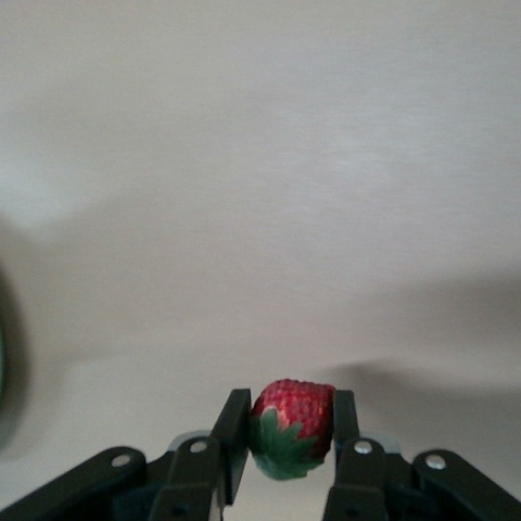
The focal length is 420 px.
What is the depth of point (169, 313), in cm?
24.0
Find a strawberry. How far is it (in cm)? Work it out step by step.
Pixel: (291, 422)
Opposite edges: (288, 478), (293, 380)
Size in the image = √((293 − 288)² + (478 − 380)²) = 98 px
Real size ≈ 3.1 cm
Depth = focal length × real size / size in the image = 420 × 3.1 / 98 = 13.3 cm
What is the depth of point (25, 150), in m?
0.27
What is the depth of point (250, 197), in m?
0.22
